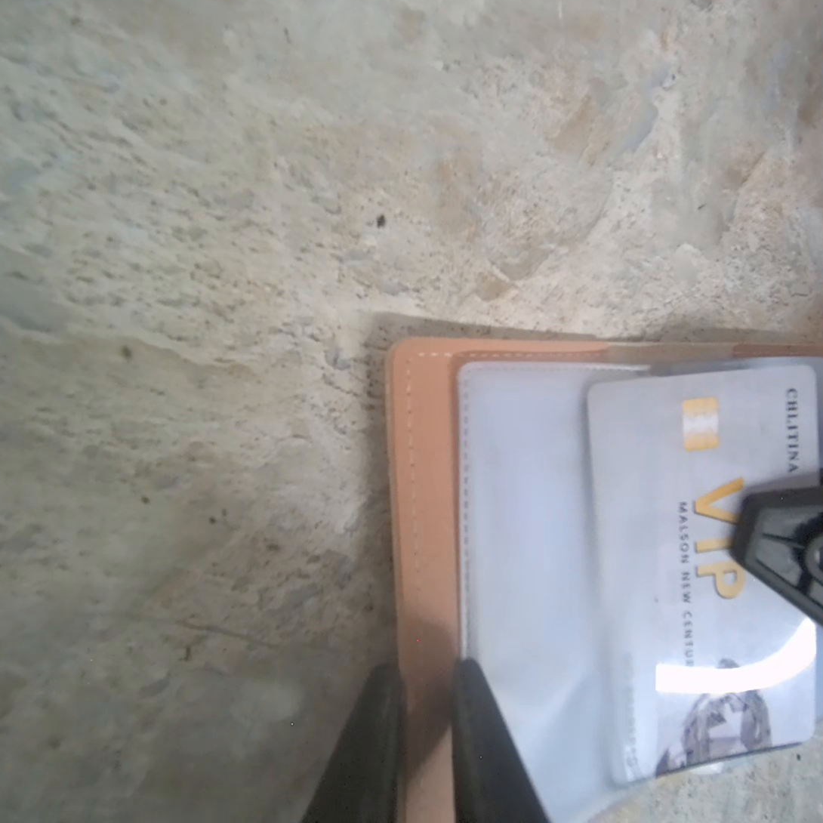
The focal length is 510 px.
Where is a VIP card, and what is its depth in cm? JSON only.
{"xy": [648, 545], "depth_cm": 11.7}
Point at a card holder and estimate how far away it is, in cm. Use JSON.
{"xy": [428, 513], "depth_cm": 9.8}
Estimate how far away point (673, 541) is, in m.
0.12
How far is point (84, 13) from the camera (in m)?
0.07
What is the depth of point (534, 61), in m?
0.11
